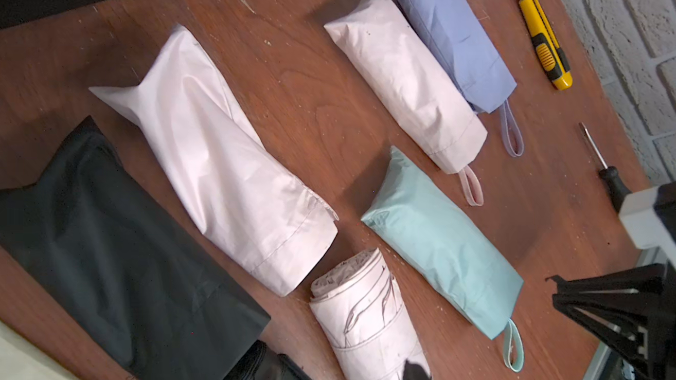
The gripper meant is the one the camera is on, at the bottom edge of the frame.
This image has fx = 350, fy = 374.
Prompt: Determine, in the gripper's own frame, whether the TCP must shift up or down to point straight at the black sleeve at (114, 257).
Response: Move the gripper down.

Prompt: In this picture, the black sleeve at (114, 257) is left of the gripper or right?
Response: Should be left.

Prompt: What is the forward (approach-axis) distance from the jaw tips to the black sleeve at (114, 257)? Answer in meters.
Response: About 0.096 meters.

